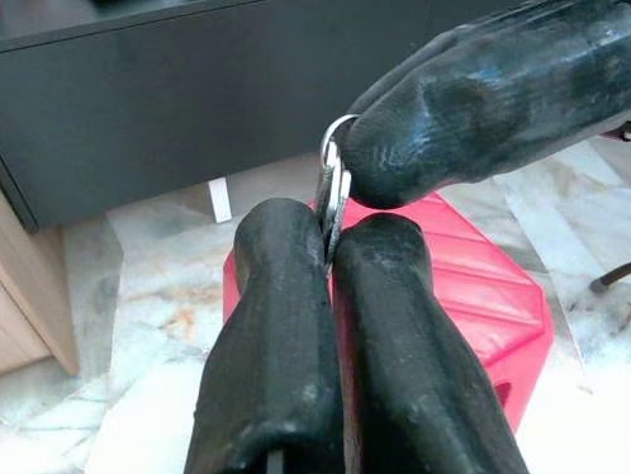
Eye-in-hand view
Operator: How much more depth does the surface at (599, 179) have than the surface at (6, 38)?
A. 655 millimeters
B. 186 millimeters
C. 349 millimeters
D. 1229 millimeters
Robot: A
